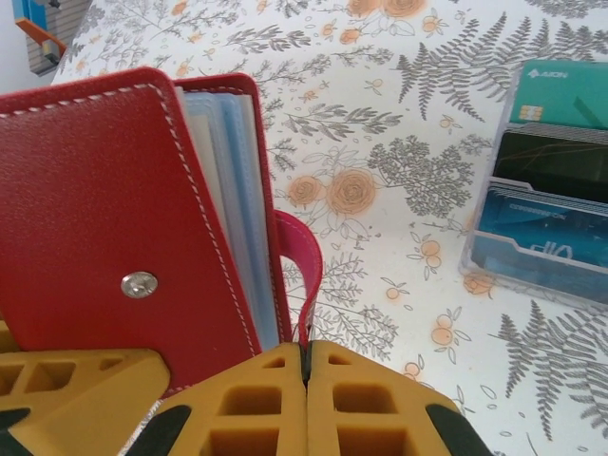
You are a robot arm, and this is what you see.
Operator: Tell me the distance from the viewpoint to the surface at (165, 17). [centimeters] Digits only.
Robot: 47.9
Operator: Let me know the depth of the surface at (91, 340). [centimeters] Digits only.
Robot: 11.1
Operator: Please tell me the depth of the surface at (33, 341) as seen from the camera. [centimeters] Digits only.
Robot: 10.9
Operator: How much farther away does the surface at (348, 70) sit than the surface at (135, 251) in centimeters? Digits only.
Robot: 24.9
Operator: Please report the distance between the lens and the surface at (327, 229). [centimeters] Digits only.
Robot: 30.4
